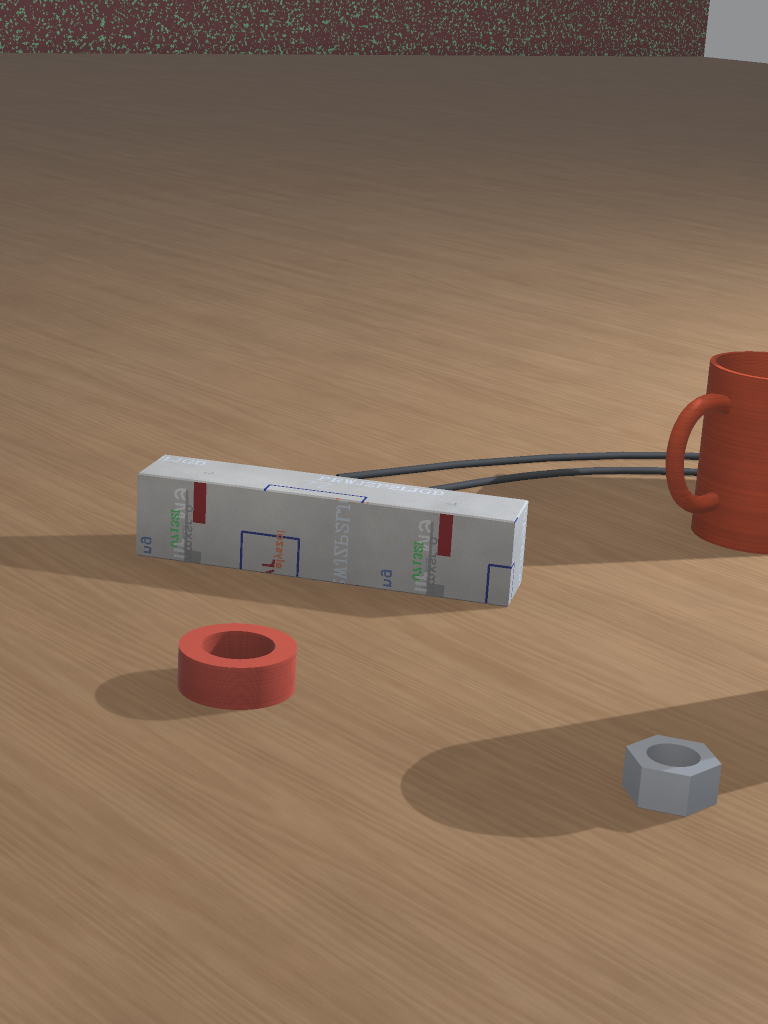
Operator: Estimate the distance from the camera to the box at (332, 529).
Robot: 88.7 cm
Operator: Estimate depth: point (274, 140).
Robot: 285.7 cm
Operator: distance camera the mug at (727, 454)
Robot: 97.3 cm
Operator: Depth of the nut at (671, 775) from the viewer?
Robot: 66.9 cm
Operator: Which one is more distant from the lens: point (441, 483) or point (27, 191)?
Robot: point (27, 191)
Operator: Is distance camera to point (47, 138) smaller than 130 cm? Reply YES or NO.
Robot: NO
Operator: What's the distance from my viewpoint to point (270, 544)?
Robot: 89.8 cm
